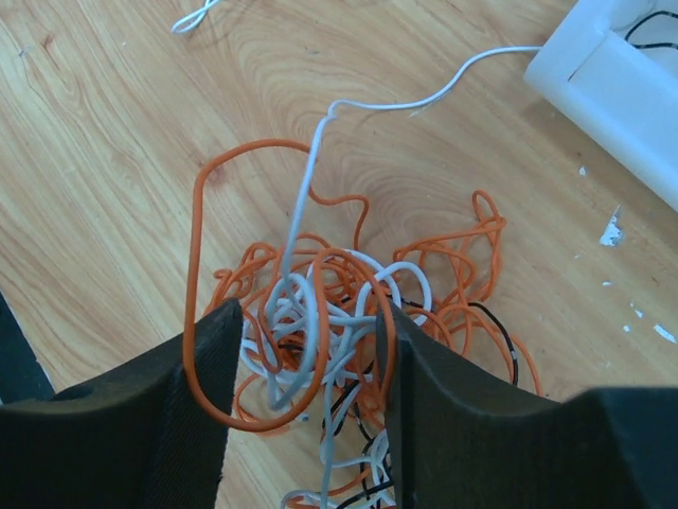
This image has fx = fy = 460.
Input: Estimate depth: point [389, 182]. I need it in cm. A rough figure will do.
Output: 20 centimeters
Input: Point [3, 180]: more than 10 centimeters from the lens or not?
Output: Yep
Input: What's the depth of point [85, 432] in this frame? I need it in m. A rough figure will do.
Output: 0.05 meters
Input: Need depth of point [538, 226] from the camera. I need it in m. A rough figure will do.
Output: 0.19 meters
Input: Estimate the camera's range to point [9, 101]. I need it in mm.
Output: 237 millimeters
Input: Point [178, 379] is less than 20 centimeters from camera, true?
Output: Yep
